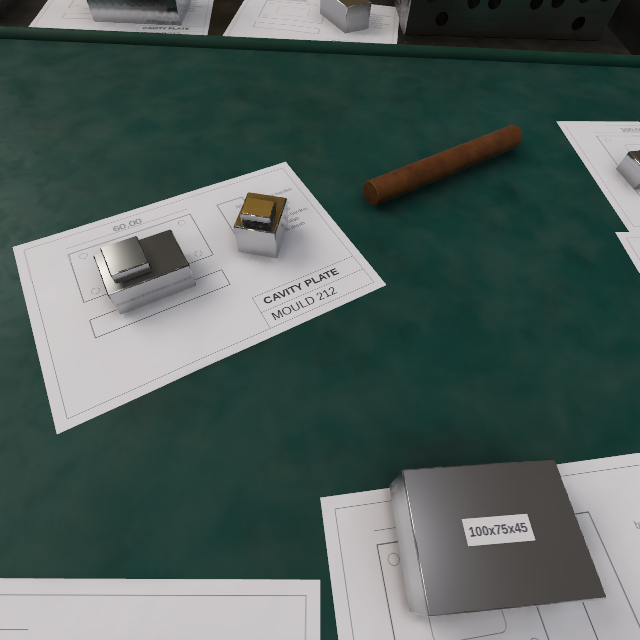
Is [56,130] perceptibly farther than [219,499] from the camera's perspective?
Yes

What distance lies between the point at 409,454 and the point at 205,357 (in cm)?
17.9

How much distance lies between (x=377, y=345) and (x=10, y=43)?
28.56 inches

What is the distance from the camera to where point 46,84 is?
560 millimetres

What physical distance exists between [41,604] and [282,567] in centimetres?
14.5

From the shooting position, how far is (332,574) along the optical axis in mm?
261

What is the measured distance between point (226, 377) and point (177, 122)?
370 mm

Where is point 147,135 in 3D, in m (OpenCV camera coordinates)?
(-0.213, -0.228, 0.506)

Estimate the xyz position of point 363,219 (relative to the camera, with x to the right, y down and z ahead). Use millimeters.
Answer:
(47, -108, 440)

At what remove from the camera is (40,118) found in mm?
517

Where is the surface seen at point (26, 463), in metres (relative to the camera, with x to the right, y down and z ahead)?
(-0.208, 0.102, 0.291)

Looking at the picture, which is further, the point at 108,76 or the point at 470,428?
the point at 108,76

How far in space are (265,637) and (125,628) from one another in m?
0.083

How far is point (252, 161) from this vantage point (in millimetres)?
487

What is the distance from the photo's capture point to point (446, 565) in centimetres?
22.8

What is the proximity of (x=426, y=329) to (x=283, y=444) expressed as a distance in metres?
0.161

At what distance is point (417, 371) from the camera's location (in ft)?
1.126

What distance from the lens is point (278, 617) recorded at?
24.8cm

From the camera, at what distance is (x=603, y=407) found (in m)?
0.332

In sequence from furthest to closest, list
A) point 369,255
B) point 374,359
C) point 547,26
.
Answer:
point 547,26 → point 369,255 → point 374,359

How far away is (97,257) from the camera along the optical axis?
0.358 meters

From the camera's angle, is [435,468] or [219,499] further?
[219,499]

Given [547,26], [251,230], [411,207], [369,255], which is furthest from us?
[547,26]
